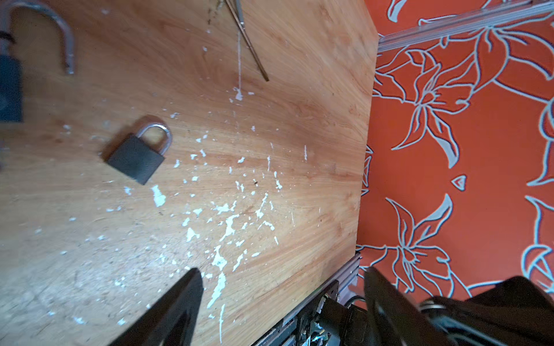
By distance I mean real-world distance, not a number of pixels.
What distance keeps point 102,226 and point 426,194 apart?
30.17 inches

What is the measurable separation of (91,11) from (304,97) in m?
0.281

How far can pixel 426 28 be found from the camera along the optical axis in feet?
2.054

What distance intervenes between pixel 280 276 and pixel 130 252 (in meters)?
0.247

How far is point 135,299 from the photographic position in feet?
0.585

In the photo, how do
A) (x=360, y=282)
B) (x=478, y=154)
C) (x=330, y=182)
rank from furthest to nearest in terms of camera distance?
1. (x=360, y=282)
2. (x=478, y=154)
3. (x=330, y=182)

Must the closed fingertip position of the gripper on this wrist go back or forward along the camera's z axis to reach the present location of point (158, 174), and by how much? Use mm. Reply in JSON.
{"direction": "forward", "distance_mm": 90}

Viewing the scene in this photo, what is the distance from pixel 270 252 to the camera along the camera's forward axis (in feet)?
1.055

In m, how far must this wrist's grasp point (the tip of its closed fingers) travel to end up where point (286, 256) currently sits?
0.285

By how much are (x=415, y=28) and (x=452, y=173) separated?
456 millimetres

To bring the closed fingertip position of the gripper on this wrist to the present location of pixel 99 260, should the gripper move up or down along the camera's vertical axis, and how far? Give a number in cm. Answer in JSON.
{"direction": "down", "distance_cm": 2.1}

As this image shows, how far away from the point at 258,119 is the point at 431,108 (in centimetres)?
63.3

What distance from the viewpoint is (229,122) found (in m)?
0.239

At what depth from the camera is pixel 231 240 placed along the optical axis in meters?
0.258

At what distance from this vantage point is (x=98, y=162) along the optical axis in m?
0.151

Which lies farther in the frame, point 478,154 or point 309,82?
point 478,154

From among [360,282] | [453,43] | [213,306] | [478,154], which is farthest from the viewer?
[360,282]

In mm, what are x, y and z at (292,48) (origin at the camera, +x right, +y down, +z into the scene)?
(17, -179, 316)

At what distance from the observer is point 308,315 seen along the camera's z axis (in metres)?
0.431

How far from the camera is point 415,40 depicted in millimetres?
656

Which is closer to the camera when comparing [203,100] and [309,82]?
[203,100]

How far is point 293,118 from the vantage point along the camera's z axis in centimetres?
33.7

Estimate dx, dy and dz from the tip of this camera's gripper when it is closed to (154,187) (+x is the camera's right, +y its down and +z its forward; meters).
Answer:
(-0.119, -0.032, 0.088)

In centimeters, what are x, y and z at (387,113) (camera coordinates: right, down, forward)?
(38.5, -18.0, 70.5)

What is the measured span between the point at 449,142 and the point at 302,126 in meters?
0.528

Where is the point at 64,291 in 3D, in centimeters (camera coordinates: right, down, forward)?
(-16.0, 8.6, 14.3)

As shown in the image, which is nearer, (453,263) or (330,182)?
(330,182)
